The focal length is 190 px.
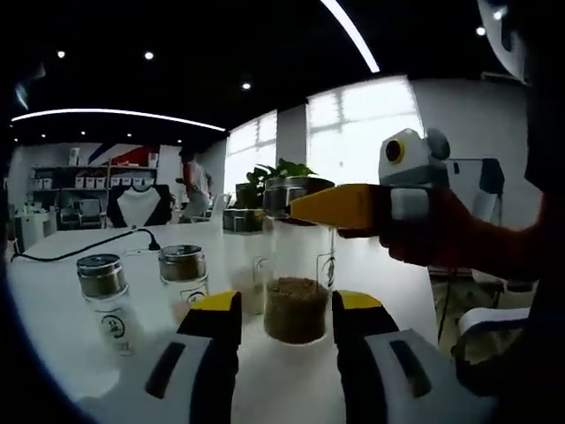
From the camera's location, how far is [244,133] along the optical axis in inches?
149.70

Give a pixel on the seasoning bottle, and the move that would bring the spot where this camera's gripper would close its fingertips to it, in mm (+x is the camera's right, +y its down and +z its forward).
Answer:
(298, 265), offset (9, -17, -12)

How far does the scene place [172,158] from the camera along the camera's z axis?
425.6 cm

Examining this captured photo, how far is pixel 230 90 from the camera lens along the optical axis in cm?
276.1

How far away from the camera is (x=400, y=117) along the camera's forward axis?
1865mm

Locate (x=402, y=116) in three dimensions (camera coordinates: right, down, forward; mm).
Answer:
(1462, -1228, 1849)

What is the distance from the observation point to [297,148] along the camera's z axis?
2857 mm

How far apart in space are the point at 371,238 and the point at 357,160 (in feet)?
6.286

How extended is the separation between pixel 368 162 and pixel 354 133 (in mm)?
467

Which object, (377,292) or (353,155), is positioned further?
(353,155)

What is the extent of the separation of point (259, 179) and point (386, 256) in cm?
77.4

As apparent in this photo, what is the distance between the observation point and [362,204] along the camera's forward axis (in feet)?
0.331

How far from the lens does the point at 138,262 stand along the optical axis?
0.302 metres

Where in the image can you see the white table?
[53,300]

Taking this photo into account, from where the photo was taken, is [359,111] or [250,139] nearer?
[359,111]

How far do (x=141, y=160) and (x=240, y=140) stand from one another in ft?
9.092

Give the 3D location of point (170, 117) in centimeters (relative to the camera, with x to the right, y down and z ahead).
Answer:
(-230.5, -184.3, 276.3)

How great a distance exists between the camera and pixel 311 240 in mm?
112

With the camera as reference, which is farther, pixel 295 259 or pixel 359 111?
pixel 359 111
